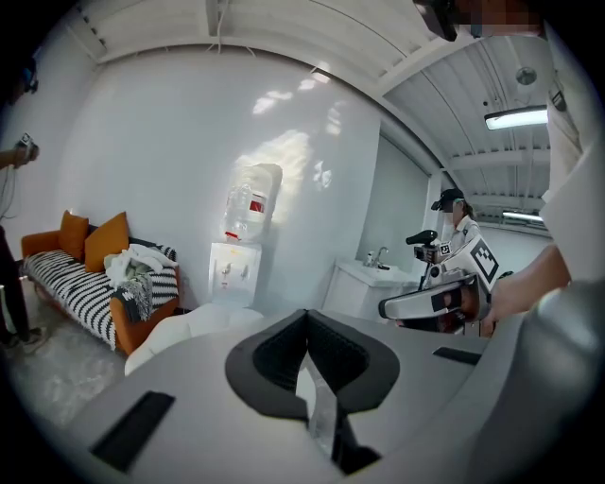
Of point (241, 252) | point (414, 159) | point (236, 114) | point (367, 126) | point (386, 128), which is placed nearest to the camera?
point (241, 252)

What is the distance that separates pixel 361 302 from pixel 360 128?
1736 mm

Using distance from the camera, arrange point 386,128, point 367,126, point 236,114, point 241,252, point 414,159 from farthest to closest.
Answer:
point 414,159
point 386,128
point 367,126
point 236,114
point 241,252

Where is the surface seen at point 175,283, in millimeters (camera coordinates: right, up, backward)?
(-921, -301, -802)

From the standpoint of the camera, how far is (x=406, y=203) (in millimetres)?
1808

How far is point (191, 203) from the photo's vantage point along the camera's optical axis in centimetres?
91.3

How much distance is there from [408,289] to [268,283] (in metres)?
1.33

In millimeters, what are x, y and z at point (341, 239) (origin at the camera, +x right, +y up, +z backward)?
(378, 18, -1366)

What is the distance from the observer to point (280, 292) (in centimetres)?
125.5

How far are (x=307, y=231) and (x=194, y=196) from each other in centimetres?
97.1

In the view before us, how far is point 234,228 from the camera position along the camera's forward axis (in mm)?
818

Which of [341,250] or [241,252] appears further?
[341,250]

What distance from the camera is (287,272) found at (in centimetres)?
124.7

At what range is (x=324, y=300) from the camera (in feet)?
4.67

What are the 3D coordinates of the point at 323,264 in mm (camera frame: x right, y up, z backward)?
(198, -219, -1346)

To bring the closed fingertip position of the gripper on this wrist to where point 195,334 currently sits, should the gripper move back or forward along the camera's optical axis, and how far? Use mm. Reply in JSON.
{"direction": "forward", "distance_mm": 447}

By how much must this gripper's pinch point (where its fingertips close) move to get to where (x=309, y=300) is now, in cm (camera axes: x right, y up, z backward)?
(5.7, -53.7, -125.6)

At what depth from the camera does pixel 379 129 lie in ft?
4.37

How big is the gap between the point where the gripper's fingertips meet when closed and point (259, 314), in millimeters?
799

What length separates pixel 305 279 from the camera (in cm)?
131.3

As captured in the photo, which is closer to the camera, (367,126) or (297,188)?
(297,188)

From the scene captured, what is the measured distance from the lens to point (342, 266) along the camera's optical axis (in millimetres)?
1277

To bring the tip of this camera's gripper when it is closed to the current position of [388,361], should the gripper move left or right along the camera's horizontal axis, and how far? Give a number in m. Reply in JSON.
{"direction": "right", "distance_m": 0.025}

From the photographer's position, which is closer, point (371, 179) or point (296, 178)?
point (296, 178)

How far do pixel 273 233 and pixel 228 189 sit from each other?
49.9 cm

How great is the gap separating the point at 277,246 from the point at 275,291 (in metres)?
0.42

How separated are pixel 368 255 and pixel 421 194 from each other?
1712 mm
